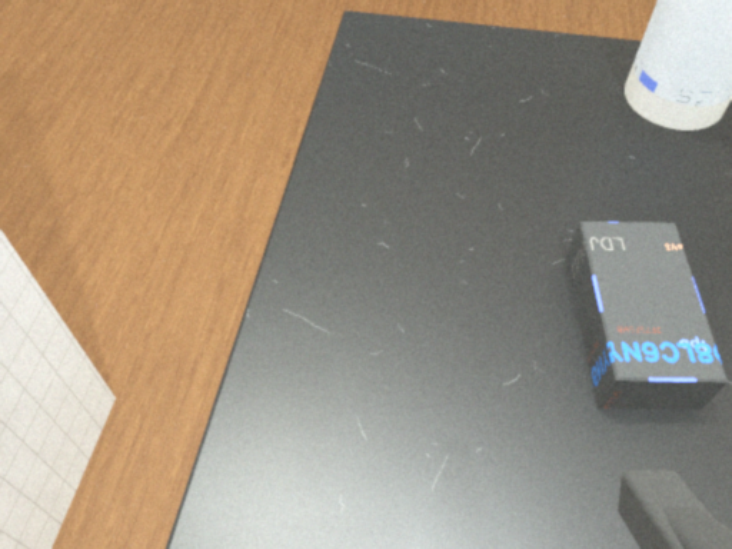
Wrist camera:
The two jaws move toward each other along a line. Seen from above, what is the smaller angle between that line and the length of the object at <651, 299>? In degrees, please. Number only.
89
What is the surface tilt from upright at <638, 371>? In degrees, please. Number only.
88
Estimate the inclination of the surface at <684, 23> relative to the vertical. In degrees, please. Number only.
0
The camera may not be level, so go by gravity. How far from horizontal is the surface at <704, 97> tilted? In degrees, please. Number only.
90
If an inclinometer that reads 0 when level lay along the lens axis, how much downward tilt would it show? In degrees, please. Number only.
54
